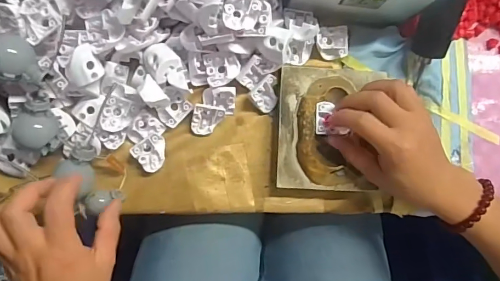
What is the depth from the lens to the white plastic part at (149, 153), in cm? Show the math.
Edges: (138, 162), (165, 139)
Real size across the line of sight ~ 3.3 cm
Size in the image = sqrt((165 - 138)**2 + (162 - 139)**2) = 35 px
Focal length ~ 400 px
Distance = focal length * real size / size in the image = 400 * 3.3 / 35 = 37.7 cm
